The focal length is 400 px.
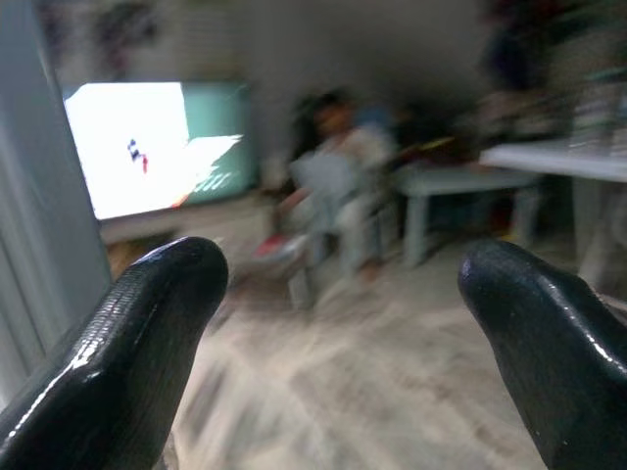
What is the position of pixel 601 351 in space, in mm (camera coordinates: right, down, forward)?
(45, 18, 62)

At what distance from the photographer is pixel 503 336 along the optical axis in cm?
9.4

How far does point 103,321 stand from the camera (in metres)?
0.065

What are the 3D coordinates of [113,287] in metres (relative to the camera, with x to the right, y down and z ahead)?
(-0.037, 0.010, 0.073)

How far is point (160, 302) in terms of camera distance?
2.67 inches

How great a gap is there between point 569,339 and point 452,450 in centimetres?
109.6

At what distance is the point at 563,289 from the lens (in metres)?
0.071

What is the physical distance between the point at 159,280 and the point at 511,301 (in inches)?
2.72

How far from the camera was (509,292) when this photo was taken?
3.20 inches

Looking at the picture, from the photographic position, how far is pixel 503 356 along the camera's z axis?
0.320ft

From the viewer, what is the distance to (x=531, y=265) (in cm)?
8.0

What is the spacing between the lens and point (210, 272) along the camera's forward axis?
0.290ft

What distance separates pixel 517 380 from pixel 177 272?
77mm

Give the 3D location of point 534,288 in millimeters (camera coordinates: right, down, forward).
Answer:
(41, 10, 75)

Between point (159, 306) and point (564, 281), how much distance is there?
72mm

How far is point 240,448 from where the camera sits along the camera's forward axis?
1.031 m
